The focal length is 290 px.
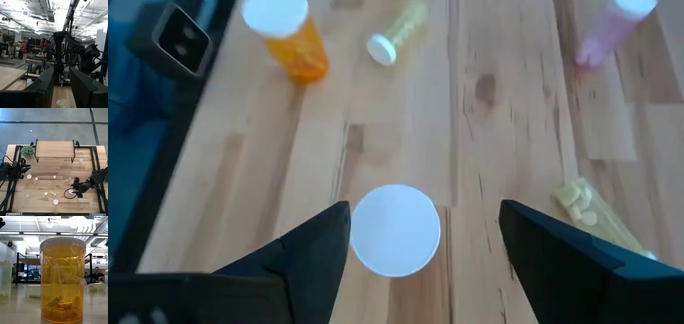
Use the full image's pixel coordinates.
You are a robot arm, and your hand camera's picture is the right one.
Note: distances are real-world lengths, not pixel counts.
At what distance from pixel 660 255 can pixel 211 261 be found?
1.021ft

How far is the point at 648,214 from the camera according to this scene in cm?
20.3

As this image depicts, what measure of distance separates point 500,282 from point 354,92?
0.606 feet

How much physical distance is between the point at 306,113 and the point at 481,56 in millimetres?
160

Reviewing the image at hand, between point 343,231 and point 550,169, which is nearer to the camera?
point 343,231

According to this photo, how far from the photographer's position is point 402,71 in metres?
0.256

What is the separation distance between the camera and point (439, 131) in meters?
0.234

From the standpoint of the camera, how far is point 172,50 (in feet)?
0.744

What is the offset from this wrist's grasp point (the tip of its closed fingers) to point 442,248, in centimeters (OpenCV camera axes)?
(1.8, 4.2, 9.4)

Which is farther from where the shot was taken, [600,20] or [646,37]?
[646,37]

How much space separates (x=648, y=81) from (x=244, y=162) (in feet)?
1.109

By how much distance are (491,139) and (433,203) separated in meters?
0.068

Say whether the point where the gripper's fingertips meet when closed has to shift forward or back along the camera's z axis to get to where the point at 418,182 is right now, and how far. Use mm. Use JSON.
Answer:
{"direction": "forward", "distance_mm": 112}

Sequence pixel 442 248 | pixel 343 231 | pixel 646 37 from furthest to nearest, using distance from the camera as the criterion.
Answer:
pixel 646 37, pixel 442 248, pixel 343 231

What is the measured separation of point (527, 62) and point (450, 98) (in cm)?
7.7

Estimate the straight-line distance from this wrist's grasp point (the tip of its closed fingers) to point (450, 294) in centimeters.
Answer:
11.1

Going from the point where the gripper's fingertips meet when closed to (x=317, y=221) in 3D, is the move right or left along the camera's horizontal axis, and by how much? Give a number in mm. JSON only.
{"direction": "left", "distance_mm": 35}

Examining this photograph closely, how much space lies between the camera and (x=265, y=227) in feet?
0.707

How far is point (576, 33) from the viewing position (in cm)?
25.9

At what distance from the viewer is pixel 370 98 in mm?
248

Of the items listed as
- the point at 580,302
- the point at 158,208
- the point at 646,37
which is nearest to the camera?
the point at 580,302

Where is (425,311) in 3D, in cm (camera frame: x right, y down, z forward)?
(1.6, 9.7, 19.0)

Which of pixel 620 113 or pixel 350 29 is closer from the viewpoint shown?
pixel 620 113

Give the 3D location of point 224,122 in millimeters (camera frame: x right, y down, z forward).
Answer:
(-152, -34, 248)

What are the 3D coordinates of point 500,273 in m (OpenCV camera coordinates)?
(0.066, 0.074, 0.195)

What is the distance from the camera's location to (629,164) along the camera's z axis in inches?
8.49

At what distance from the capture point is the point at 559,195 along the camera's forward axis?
211 mm
